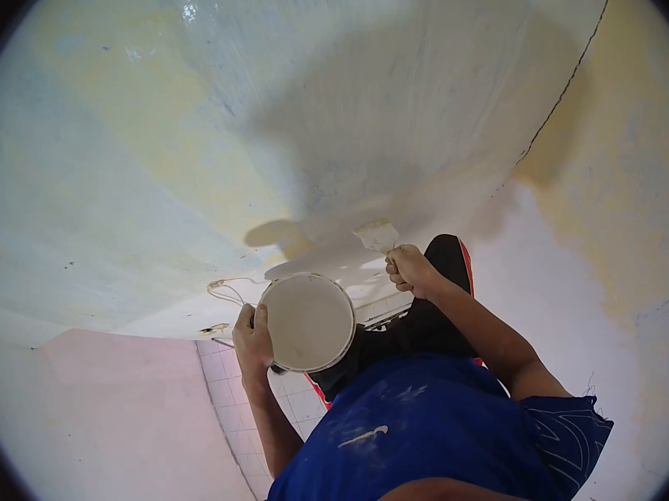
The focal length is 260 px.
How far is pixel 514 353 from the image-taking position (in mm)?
306

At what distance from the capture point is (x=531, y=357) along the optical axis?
0.970ft

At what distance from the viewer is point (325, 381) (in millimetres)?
525

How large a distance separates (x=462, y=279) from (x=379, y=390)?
0.409m

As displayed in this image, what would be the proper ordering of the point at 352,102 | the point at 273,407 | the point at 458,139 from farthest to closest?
the point at 458,139, the point at 273,407, the point at 352,102

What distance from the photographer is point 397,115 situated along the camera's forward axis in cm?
32.0

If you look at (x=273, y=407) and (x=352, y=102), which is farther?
(x=273, y=407)

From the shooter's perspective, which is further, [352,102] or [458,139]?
[458,139]

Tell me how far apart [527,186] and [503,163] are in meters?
0.116

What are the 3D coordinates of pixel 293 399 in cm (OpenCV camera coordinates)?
(-44.3, 154.9, 232.1)

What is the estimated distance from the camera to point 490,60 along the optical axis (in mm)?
242

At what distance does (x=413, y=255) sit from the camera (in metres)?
0.428

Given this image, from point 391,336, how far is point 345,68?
21.92 inches

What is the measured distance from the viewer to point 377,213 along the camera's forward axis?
0.588 meters

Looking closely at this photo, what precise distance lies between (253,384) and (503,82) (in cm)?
65.0

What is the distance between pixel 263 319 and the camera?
1.388ft

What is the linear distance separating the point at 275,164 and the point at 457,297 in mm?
346

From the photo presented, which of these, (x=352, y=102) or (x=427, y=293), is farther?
(x=427, y=293)

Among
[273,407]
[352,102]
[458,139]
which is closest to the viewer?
[352,102]

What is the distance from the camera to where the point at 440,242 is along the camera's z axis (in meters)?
0.723

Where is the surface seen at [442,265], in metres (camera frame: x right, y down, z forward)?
(0.308, 0.043, 0.687)

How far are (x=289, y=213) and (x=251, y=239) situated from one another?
0.346ft

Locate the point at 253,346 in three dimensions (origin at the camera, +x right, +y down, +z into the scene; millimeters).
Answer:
(-132, 155, 382)
